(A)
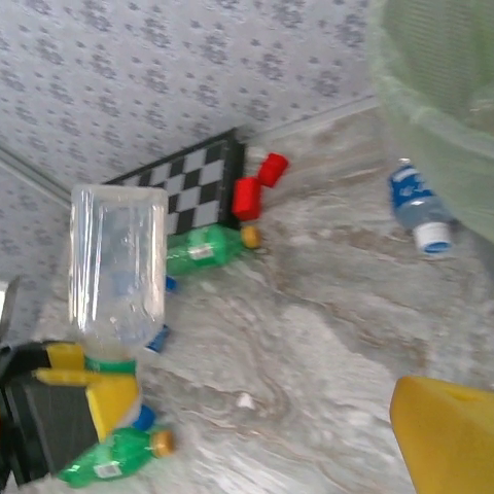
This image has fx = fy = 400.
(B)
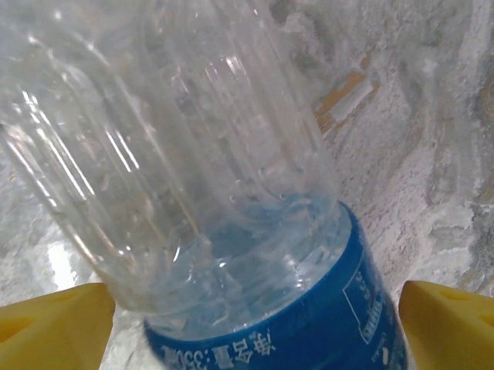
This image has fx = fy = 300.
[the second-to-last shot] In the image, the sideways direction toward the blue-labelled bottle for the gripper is right.
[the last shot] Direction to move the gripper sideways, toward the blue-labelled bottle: left.
